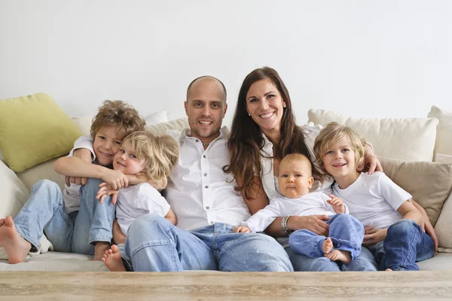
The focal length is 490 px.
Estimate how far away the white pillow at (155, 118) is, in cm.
277.9
